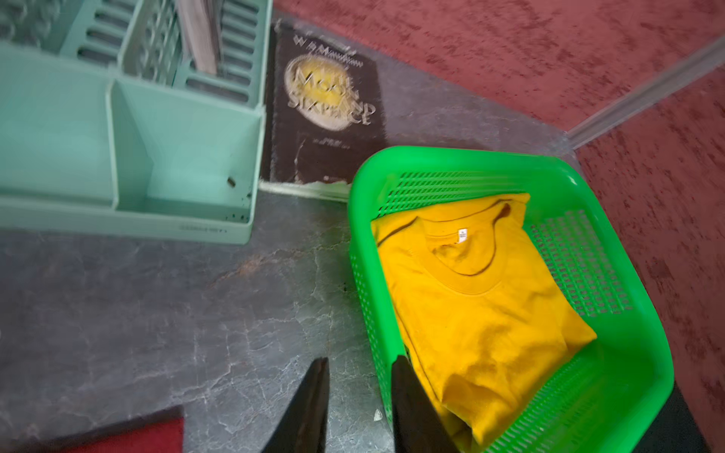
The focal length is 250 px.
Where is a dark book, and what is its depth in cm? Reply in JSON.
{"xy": [328, 120], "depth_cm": 30.3}
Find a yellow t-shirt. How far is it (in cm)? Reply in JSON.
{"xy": [492, 327], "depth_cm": 29.5}
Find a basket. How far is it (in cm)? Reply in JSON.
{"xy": [595, 408], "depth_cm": 24.0}
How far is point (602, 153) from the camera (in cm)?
63.3
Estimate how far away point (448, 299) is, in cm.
28.5
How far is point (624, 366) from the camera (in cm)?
30.1
